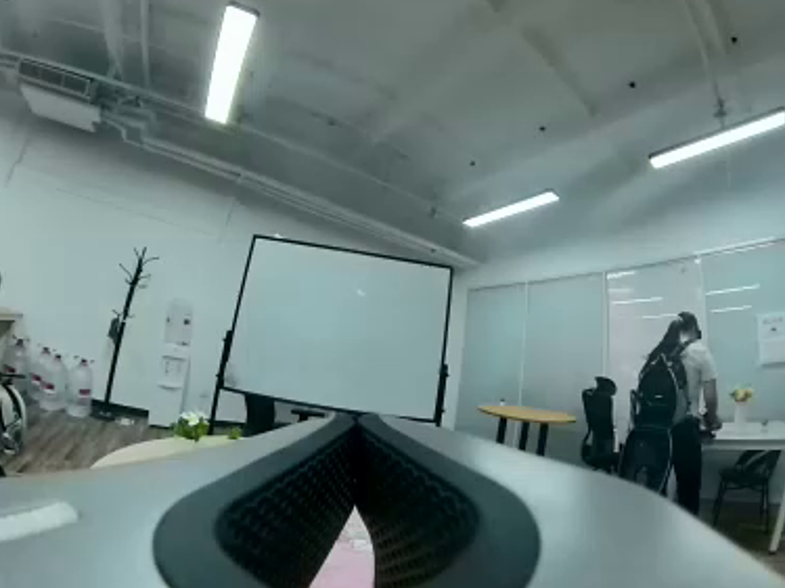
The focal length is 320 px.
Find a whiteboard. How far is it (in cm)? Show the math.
Location: (340, 331)
Edges: (234, 313), (445, 345)
Size in pixels = sqrt((445 - 234)^2 + (345 - 313)^2) = 213 px
Real size ≈ 119.2 cm
Distance = focal length * real size / size in pixels = 320 * 119.2 / 213 = 179.1 cm
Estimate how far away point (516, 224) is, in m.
4.484
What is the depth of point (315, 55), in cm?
270.3
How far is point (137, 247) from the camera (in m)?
2.988
